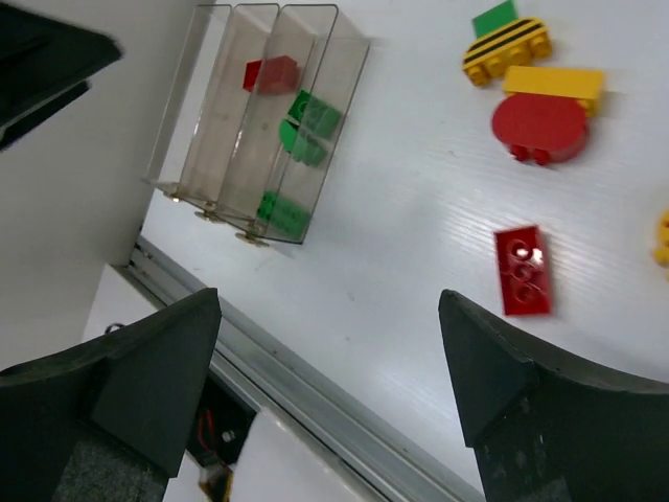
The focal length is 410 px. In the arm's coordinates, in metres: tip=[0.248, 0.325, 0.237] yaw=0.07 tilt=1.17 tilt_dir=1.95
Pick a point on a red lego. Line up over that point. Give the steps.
Red lego: at (521, 251)
Going straight down, the gripper lands at: (496, 317)
Offset right in the image ≈ 0.026 m
Offset up in the image ≈ 0.046 m
Image right, in the arm's axes = (cos(yaw), sin(yaw)) = (cos(0.07), sin(0.07)) = (0.998, 0.070)
Image up, in the arm's axes = (-sin(yaw), cos(yaw)) = (-0.070, 0.998)
Move = offset right · image right + offset up · image up = 0.026 · (0.998, 0.070) + 0.046 · (-0.070, 0.998) = (0.023, 0.048) m
New position = tip + move = (0.248, 0.325) + (0.023, 0.048) = (0.271, 0.373) m
Length of the move = √(0.023² + 0.048²) = 0.053 m
Lined up to begin with (within 0.02 m)? 0.053 ≥ 0.02, so no
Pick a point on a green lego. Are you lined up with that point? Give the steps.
Green lego: at (488, 20)
Going straight down, the gripper lands at: (496, 317)
Offset right in the image ≈ 0.022 m
Offset up in the image ≈ 0.226 m
Image right, in the arm's axes = (cos(yaw), sin(yaw)) = (cos(0.07), sin(0.07)) = (0.998, 0.070)
Image up, in the arm's axes = (-sin(yaw), cos(yaw)) = (-0.070, 0.998)
Move = offset right · image right + offset up · image up = 0.022 · (0.998, 0.070) + 0.226 · (-0.070, 0.998) = (0.006, 0.227) m
New position = tip + move = (0.248, 0.325) + (0.006, 0.227) = (0.254, 0.552) m
Length of the move = √(0.006² + 0.227²) = 0.227 m
Lined up (within 0.02 m)? 0.227 ≥ 0.02, so no
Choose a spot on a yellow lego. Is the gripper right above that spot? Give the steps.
Yellow lego: at (521, 41)
Going straight down, the gripper lands at: (496, 317)
Offset right in the image ≈ 0.044 m
Offset up in the image ≈ 0.198 m
Image right, in the arm's axes = (cos(yaw), sin(yaw)) = (cos(0.07), sin(0.07)) = (0.998, 0.070)
Image up, in the arm's axes = (-sin(yaw), cos(yaw)) = (-0.070, 0.998)
Move = offset right · image right + offset up · image up = 0.044 · (0.998, 0.070) + 0.198 · (-0.070, 0.998) = (0.030, 0.201) m
New position = tip + move = (0.248, 0.325) + (0.030, 0.201) = (0.278, 0.526) m
Length of the move = √(0.030² + 0.201²) = 0.203 m
Lined up (within 0.02 m)? 0.203 ≥ 0.02, so no
